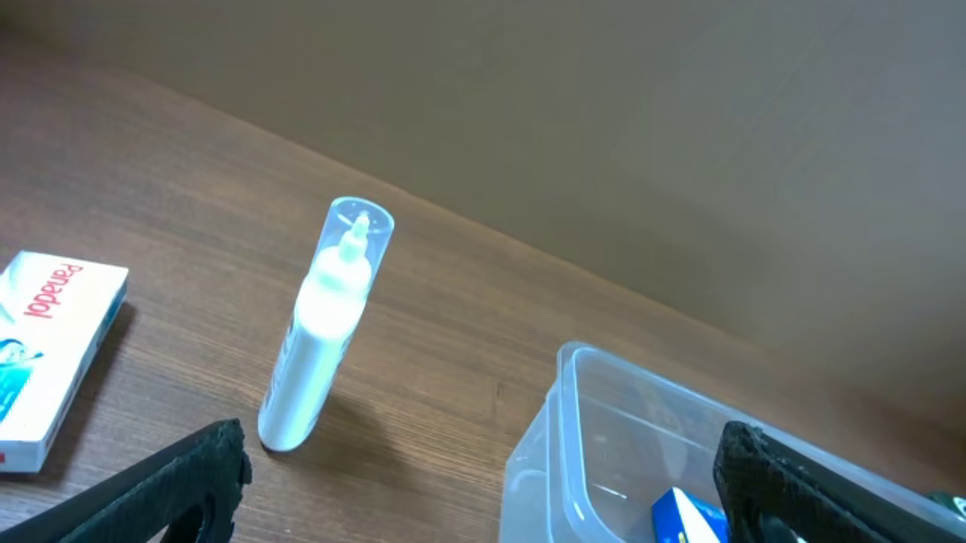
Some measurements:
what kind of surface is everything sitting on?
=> a brown wood-grain tabletop
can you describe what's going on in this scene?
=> a panadol box is on the left of a brown wood-grain table, with a white bottle under a clear cap standing near the middle. on the right there's a clear plastic bin with a blue and white item inside. two dark gripper fingers reach in from the bottom, and there's a plain greyish wall behind.
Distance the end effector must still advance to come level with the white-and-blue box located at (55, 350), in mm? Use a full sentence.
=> The white-and-blue box located at (55, 350) lies ahead of the gripper tips, along the gripper axis, by 112 millimeters.
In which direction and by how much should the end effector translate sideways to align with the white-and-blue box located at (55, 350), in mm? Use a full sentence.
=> With respect to the gripper tips, the lateral displacement of the white-and-blue box located at (55, 350) is 196 millimeters left.
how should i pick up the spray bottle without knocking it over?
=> grip it gently around the middle of the body and lift straight up, since the clear cap could come off if you pull on it.
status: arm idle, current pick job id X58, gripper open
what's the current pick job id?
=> it's X58
